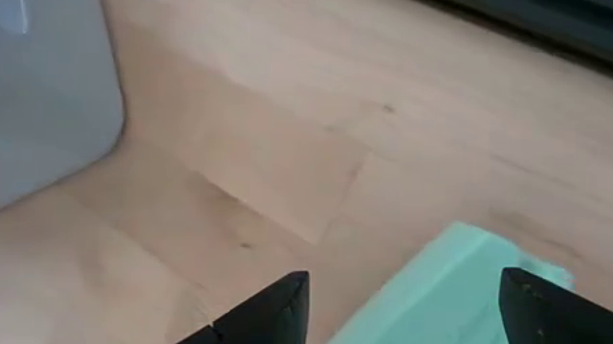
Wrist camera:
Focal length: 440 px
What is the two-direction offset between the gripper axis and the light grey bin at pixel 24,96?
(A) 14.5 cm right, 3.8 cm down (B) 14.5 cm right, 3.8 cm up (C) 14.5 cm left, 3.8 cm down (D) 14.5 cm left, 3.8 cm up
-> D
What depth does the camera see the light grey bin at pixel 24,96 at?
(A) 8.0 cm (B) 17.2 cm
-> B
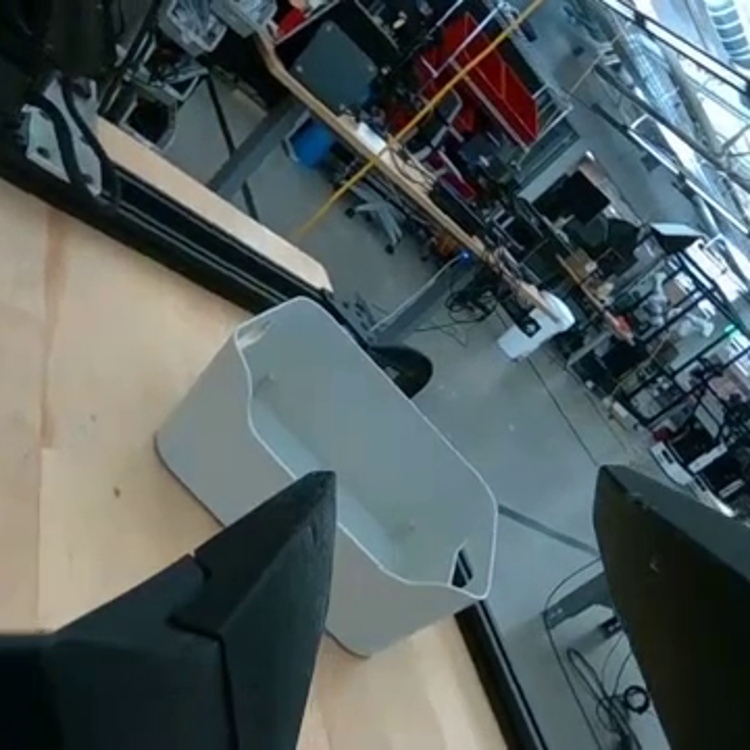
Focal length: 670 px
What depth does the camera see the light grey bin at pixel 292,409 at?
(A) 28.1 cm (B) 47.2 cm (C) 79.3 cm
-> B
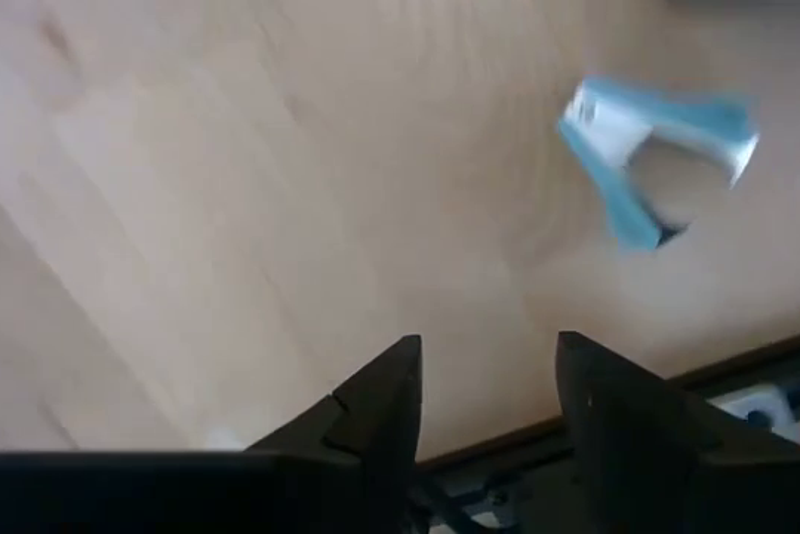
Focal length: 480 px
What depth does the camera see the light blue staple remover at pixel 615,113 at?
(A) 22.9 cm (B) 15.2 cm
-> B
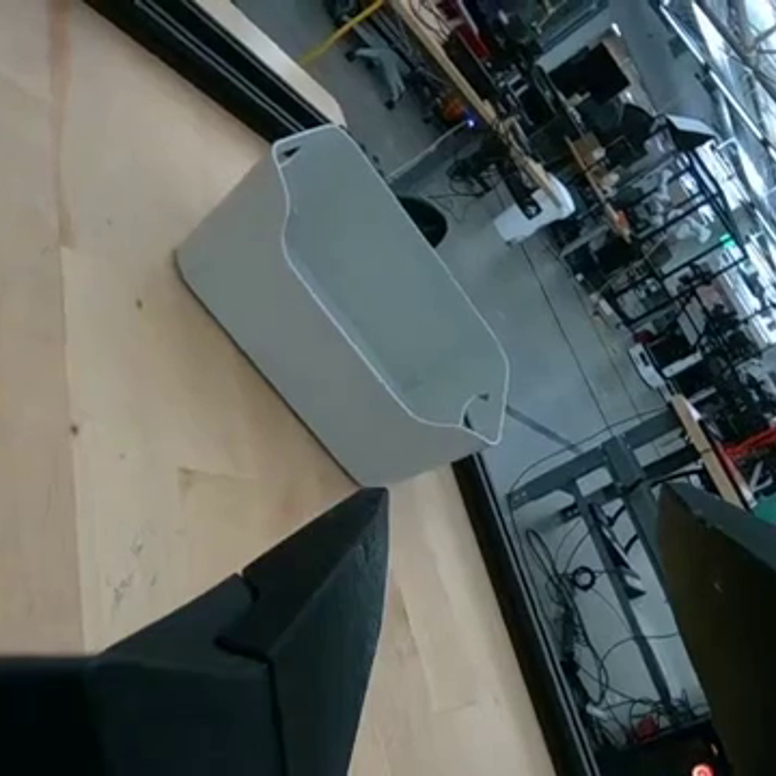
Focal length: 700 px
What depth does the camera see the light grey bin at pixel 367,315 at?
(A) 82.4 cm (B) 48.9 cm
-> B
